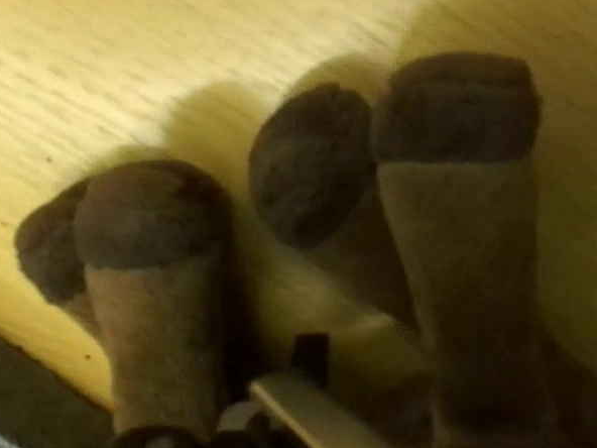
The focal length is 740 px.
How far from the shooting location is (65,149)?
0.18 metres

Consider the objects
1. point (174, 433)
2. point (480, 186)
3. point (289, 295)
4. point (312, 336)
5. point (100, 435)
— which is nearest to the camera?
point (174, 433)

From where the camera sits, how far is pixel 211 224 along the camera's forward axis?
0.16 meters

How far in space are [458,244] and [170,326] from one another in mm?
64

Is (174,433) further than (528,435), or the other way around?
(528,435)

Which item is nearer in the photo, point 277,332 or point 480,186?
point 480,186

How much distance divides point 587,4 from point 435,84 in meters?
0.04

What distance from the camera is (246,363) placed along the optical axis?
199 mm

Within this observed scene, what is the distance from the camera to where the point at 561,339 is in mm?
178

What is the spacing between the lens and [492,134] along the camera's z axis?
0.427ft

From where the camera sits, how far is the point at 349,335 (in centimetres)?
19.0

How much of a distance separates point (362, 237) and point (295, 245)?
0.01 metres

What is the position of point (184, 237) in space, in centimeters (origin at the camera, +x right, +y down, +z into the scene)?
(-2.4, 0.3, 15.6)

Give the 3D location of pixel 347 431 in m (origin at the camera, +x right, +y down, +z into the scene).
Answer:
(0.007, 0.031, 0.107)

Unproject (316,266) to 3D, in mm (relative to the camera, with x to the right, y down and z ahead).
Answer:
(4, 11, 181)

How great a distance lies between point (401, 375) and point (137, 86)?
9.7 centimetres

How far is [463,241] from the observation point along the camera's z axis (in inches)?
5.46

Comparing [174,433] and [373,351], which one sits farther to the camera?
[373,351]

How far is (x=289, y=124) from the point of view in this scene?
15.3 cm

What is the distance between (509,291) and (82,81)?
4.16 inches

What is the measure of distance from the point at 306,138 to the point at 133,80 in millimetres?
47

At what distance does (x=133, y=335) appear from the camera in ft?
0.53

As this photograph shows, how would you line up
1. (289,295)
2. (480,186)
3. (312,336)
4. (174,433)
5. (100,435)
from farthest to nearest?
(100,435) → (289,295) → (312,336) → (480,186) → (174,433)
